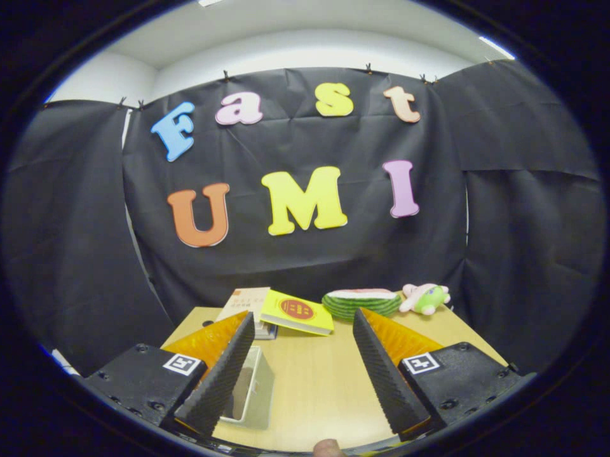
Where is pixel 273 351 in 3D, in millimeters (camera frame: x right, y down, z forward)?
(-106, 476, 580)

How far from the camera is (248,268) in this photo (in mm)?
952

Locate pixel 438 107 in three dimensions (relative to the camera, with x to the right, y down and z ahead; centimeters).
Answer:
(79.9, -84.7, 84.1)

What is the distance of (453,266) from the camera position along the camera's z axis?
1.00m

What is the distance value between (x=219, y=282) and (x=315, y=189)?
2.301ft

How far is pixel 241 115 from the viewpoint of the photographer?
866 mm

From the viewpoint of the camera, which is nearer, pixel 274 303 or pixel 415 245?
pixel 274 303

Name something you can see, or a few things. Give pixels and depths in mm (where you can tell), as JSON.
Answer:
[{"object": "yellow book", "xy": [297, 312], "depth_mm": 691}, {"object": "paler book", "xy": [243, 303], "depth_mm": 745}, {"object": "watermelon-slice toy", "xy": [361, 303], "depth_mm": 671}, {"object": "pale translucent storage box", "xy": [255, 390]}, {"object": "light wooden table", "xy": [309, 381], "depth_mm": 431}]

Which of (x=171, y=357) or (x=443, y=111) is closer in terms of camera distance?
(x=171, y=357)

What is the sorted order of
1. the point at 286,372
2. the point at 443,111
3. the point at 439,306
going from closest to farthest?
1. the point at 286,372
2. the point at 439,306
3. the point at 443,111

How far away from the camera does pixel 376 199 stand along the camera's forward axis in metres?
0.94

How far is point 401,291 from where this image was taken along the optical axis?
91.7 cm

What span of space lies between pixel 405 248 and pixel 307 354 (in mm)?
755

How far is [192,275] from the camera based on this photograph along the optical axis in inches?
36.92

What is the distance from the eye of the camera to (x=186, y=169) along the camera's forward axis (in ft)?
2.91

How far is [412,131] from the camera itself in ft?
2.91

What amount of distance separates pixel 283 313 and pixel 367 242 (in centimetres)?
55.4

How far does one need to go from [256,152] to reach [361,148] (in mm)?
498
